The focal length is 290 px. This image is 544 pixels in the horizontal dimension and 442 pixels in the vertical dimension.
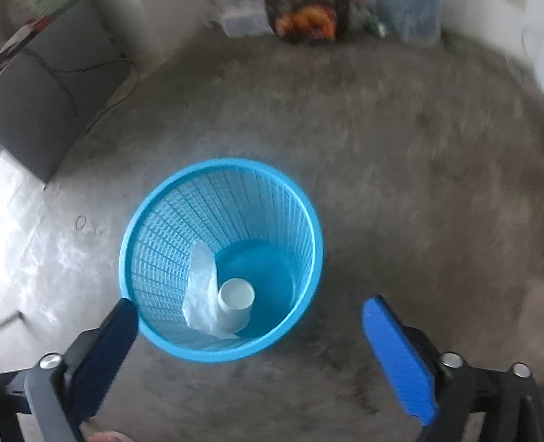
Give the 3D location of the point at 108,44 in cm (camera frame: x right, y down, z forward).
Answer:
(-57.4, -64.1, 74.9)

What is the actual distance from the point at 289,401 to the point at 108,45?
3.850 ft

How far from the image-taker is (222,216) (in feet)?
1.55

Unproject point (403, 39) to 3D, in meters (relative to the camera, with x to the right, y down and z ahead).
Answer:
(0.480, -0.642, 0.784)

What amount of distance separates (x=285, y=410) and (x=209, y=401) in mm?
138

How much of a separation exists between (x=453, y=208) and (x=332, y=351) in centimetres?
37.6

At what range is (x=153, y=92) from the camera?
0.84m

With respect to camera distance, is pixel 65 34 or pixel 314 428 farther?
pixel 65 34

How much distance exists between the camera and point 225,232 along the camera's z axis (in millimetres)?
500

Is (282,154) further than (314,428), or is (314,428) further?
(282,154)

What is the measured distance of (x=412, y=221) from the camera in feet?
1.70

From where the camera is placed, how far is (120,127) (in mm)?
796

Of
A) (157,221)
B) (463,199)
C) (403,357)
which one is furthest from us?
(463,199)

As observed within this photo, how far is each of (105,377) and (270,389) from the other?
0.43 meters

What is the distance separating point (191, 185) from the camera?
0.40m

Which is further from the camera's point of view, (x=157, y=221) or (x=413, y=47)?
(x=413, y=47)

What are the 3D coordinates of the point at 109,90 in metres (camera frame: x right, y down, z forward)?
(-0.586, -0.485, 0.842)

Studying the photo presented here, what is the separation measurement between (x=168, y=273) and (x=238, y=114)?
1.590 ft

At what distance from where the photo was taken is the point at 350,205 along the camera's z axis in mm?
550

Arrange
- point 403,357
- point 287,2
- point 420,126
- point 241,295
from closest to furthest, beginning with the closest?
point 403,357 → point 241,295 → point 420,126 → point 287,2

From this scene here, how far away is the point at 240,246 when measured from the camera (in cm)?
52.6

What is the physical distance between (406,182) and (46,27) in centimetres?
111.3

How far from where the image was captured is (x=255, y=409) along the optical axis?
41.7 cm
